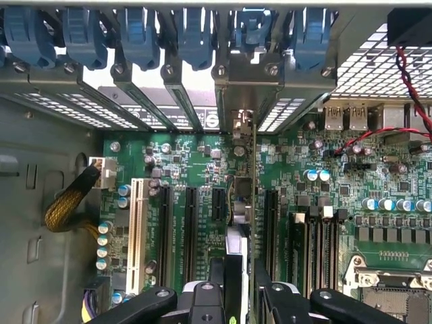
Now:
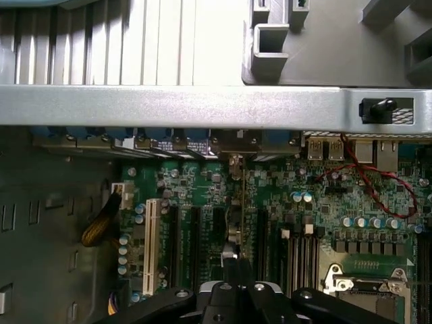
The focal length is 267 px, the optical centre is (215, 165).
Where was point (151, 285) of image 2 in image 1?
[136, 283]
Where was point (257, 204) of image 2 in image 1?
[264, 185]
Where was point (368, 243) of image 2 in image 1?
[397, 229]
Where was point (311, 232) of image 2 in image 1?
[330, 216]
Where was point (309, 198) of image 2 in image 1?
[326, 176]
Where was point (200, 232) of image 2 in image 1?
[196, 218]
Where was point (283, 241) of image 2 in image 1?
[296, 227]
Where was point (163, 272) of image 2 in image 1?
[150, 266]
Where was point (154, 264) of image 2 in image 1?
[140, 256]
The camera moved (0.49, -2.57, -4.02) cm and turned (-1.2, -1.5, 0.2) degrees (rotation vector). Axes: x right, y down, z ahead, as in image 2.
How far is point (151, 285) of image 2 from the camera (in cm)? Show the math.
In image 1: (136, 283)
Lens distortion: small
Without the rotation = (136, 283) rotated by (1.2, 1.5, -0.2) degrees = (145, 276)
Disparity in y = 276 - 285 = -9 px, too small to triangulate
Estimated depth: about 23.9 cm
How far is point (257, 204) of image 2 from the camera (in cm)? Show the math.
In image 1: (264, 185)
Lens distortion: small
Without the rotation = (264, 185) rotated by (1.2, 1.5, -0.2) degrees = (271, 179)
Disparity in y = 179 - 204 = -25 px
Pixels from centre = 179 - 165 = 14 px
Depth = (focal length * move down - pixels from centre * move ahead) / disparity = (267 * (-2.57) - 14 * (-4.02)) / (-25) = (-686.19 - (-56.28)) / (-25) = -629.91 / (-25) = 25.2 cm
